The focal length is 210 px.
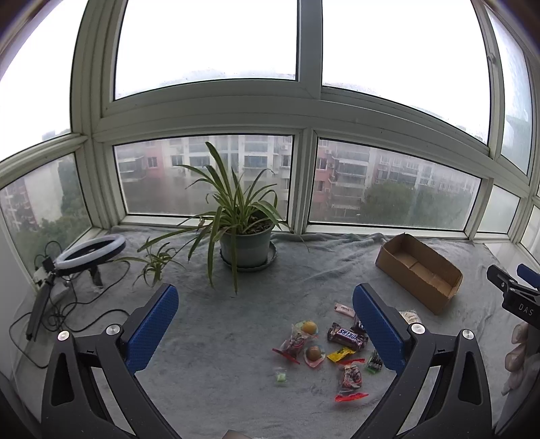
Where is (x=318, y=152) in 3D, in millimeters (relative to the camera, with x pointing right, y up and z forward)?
(152, 207, 562)

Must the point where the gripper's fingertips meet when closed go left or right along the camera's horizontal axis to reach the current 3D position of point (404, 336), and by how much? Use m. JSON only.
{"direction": "right", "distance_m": 0.056}

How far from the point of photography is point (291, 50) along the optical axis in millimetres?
397

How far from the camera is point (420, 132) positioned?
43.2 centimetres

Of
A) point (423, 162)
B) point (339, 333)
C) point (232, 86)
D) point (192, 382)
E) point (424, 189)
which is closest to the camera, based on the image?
point (192, 382)

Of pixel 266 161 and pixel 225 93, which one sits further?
pixel 266 161

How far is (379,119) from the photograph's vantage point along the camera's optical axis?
435mm

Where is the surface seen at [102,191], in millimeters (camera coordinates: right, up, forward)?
(-591, 118, 575)

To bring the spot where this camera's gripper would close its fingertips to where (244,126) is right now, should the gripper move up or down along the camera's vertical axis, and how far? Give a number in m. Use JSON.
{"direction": "up", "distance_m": 0.286}

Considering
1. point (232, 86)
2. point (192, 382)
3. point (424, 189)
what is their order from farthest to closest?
point (424, 189) > point (232, 86) > point (192, 382)

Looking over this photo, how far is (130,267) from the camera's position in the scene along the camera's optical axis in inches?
18.65

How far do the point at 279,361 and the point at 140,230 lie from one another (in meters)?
0.613

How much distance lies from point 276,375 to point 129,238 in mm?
607

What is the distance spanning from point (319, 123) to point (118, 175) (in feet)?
2.288

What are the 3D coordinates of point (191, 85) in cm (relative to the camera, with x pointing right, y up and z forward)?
(-19.2, 36.0, 42.6)

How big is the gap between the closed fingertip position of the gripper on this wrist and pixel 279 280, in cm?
36.5

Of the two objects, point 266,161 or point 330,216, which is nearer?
point 266,161

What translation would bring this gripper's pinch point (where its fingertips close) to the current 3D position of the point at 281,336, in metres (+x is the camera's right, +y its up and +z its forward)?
(0.030, -0.175, 0.217)

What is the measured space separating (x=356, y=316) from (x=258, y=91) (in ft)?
1.846

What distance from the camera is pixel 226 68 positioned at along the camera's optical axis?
1.398 feet

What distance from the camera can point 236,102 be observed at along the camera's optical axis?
44.2 cm

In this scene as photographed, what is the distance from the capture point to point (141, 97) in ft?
1.421

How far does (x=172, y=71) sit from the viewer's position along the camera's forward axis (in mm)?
423

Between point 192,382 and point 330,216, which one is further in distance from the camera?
point 330,216

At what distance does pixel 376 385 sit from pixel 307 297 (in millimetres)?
248

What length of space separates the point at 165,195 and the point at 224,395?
626mm

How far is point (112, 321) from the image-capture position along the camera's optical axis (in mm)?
320
